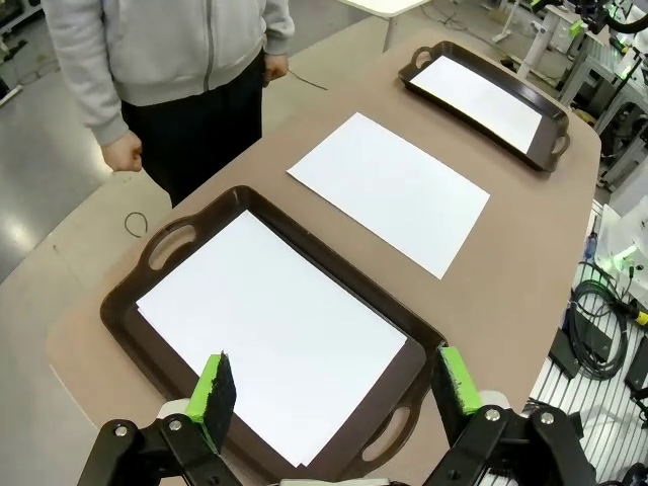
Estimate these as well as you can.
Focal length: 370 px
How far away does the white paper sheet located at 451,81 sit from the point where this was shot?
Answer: 762 millimeters
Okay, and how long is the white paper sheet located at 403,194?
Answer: 292 millimeters
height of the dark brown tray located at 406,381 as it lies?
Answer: 23 millimeters
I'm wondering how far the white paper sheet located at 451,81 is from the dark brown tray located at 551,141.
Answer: 276 millimeters
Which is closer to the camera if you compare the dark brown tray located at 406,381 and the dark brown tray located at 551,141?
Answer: the dark brown tray located at 406,381
